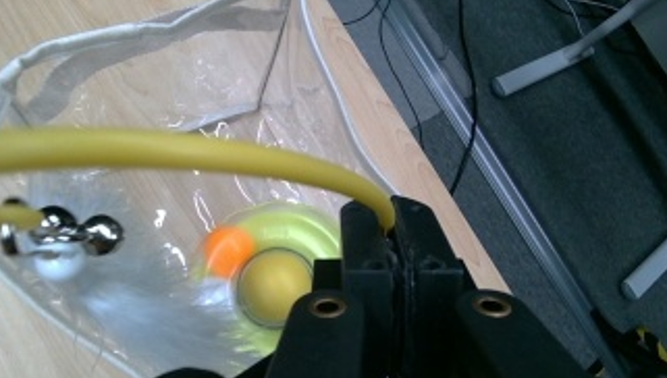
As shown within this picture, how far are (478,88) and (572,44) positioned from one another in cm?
41.2

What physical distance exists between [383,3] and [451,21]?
0.795 feet

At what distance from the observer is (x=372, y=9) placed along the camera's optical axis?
139.3 cm

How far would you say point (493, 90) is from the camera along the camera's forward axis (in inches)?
57.04

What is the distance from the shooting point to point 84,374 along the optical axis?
37.7 cm

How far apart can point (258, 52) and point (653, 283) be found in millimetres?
1537

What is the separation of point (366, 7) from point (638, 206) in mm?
1135

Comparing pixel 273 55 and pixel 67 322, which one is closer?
pixel 67 322

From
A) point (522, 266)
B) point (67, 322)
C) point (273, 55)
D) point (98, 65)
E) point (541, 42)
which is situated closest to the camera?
point (67, 322)

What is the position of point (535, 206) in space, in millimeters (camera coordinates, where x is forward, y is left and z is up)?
(1376, -625, -55)

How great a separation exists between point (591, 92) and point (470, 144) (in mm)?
587

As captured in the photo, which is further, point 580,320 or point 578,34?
point 578,34

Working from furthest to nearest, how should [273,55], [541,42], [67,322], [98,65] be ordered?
[541,42], [273,55], [98,65], [67,322]

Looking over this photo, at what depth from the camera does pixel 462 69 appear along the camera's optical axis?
143.6 cm

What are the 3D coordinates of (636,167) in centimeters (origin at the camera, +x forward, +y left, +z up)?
(155.7, -107.1, 7.7)

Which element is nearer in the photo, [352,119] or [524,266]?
[352,119]

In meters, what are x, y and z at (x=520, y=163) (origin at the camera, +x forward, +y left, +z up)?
(1.403, -0.588, 0.082)

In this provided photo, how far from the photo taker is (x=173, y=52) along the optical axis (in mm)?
479

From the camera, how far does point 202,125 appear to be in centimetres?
46.2

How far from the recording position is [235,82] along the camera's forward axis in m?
0.491

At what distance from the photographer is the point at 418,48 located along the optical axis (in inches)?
55.39

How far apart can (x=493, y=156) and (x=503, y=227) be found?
0.725 feet

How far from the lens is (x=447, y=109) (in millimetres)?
1377
